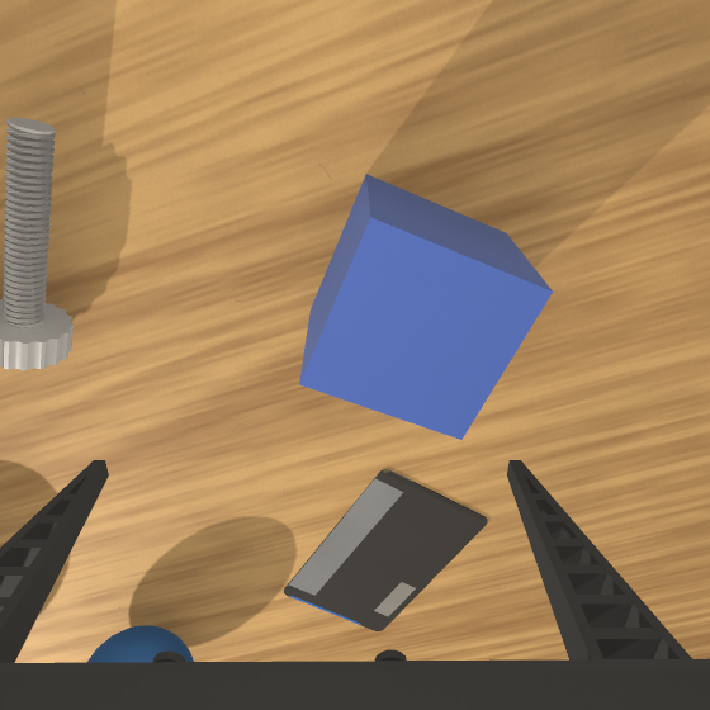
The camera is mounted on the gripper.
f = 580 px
Query: how far apart the block located at x=419, y=311 and the card located at x=384, y=552
I need it in meters. A rough figure will do. Answer in JSON.
Result: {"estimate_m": 0.15}
Query: How much greater is the camera distance to the card located at x=384, y=552 than to the block located at x=419, y=311? I need it in meters. A rough figure will do. Answer in JSON.
Result: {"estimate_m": 0.11}
Query: what depth is the surface at x=279, y=312 at
I need it in meters. A rough figure will do. Answer in JSON.
Result: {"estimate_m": 0.20}
Query: What distance is the bolt located at x=27, y=251 from the camera at? I need it in meters. A rough figure will do. Answer in JSON.
Result: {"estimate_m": 0.17}
Query: If I'm looking through this camera, how far away is the surface at x=341, y=430? I need it in meters. A rough figure will do. Answer in JSON.
Result: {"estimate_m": 0.22}
Query: Distance from camera to the surface at x=334, y=574 minus distance to the surface at x=700, y=116: what is it? I need it in meters. A rough figure will do. Answer in JSON.
Result: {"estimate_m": 0.09}
